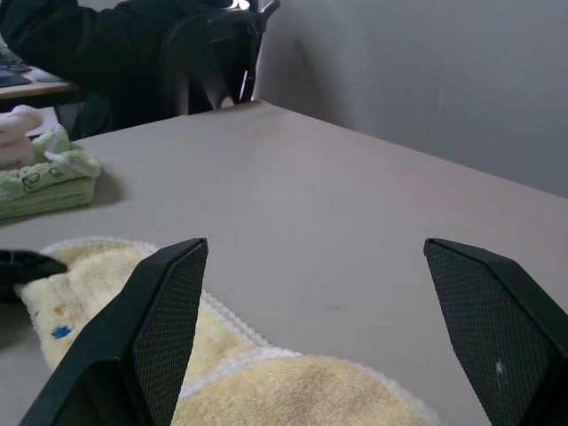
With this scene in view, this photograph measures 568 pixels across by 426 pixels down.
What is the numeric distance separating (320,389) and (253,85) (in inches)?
34.73

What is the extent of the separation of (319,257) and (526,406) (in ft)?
0.933

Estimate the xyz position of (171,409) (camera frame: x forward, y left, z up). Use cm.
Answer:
(7.2, 2.2, -4.1)

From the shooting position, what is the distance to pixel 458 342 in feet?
0.280

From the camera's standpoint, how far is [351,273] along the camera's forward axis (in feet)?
1.075

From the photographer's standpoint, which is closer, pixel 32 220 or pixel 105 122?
pixel 32 220

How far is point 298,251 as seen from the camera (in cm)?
35.4

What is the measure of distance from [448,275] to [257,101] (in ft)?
2.684

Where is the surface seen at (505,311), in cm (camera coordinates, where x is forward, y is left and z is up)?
(6.7, -4.4, -1.9)

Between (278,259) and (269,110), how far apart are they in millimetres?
540

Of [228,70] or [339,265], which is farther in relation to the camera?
[228,70]

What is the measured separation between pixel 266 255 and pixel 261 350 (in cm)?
11.4

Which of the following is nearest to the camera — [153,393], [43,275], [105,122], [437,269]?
[153,393]

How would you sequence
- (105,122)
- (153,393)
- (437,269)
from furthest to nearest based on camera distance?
(105,122), (437,269), (153,393)

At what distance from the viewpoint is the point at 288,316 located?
0.281 m

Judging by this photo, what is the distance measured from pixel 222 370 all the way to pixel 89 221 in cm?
27.2

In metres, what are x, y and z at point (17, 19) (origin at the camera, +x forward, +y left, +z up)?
(0.709, 0.536, 0.396)

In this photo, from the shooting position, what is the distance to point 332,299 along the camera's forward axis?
0.299 m

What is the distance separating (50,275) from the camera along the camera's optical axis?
28.7cm

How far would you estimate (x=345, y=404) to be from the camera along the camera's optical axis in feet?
0.605

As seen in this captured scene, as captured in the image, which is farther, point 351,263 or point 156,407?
point 351,263

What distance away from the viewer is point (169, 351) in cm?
7.1

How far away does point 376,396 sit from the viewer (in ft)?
0.620
